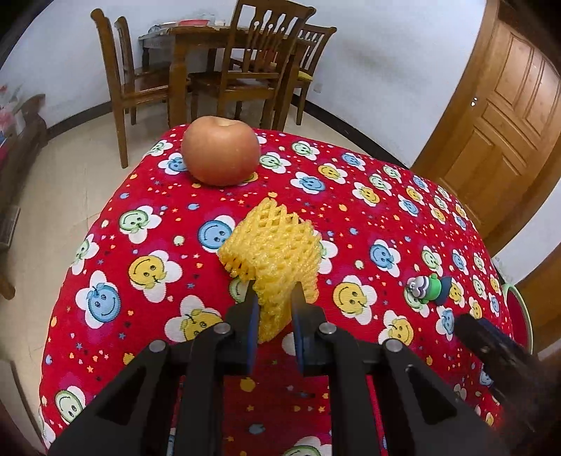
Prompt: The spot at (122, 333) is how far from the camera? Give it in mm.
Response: 97 mm.

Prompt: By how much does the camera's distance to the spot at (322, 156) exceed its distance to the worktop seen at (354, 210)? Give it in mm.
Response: 58 mm.

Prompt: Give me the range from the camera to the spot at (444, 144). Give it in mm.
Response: 1196 mm.

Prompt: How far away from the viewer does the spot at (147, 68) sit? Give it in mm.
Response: 1152 mm.

